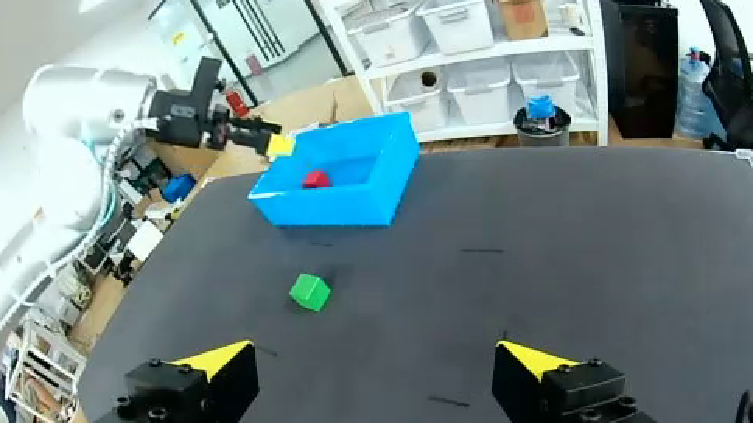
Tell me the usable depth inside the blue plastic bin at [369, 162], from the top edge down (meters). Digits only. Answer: 0.069
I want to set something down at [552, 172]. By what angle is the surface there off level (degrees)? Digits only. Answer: 0
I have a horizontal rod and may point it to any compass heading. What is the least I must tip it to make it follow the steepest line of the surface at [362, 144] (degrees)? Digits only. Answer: 85
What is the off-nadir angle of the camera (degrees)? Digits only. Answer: 52
